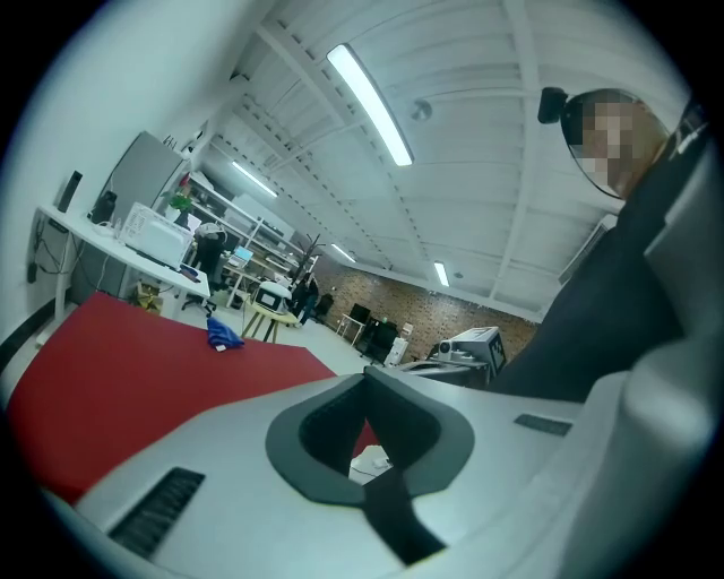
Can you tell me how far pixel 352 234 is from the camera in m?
4.781

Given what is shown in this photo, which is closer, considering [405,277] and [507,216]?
[507,216]

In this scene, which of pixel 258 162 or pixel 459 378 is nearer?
pixel 459 378

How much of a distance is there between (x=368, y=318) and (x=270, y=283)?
13.503ft

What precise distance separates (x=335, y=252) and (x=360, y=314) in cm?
229.2

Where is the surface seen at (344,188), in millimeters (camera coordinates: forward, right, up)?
(2933, -365, 1893)

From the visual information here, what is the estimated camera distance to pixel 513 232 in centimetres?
186.2

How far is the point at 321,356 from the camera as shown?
10.117ft

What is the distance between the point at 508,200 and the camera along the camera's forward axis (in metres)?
1.594

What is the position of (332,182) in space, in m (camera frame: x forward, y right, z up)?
(2.898, -0.602, 2.009)

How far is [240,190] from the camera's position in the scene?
3.820 metres

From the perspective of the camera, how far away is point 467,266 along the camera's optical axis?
3526 mm

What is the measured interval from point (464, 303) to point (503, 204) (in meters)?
3.242

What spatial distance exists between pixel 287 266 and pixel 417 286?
3983 mm

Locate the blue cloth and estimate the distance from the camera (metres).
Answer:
(223, 334), 0.523 metres

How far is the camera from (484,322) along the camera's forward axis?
3.946 m

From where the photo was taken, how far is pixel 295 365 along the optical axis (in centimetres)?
73.5

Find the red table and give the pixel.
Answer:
(123,355)

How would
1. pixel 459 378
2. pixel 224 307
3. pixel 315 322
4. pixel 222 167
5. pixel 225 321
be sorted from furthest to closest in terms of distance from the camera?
1. pixel 315 322
2. pixel 222 167
3. pixel 224 307
4. pixel 225 321
5. pixel 459 378
